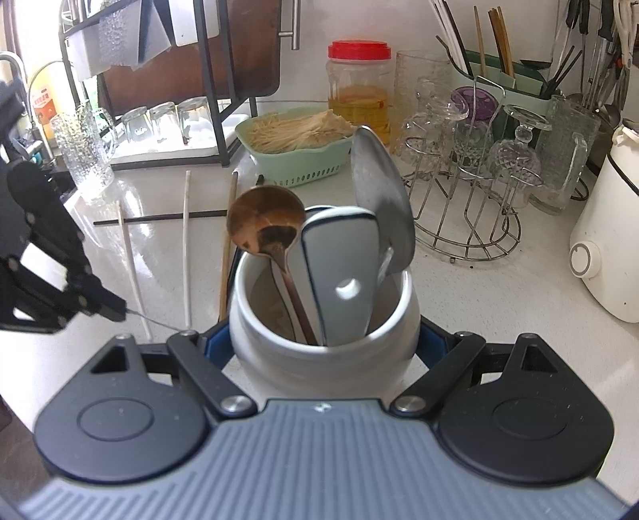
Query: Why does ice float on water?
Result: Ice floats because it is less dense than liquid water.
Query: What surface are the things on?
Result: They are on a pale, glossy kitchen countertop.
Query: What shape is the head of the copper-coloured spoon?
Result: Rounded oval
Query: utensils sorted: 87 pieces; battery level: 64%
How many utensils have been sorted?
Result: 87 pieces
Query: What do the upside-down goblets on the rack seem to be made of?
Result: They seem to be made of clear glass.
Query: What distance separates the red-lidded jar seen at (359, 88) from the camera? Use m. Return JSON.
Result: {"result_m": 0.378}
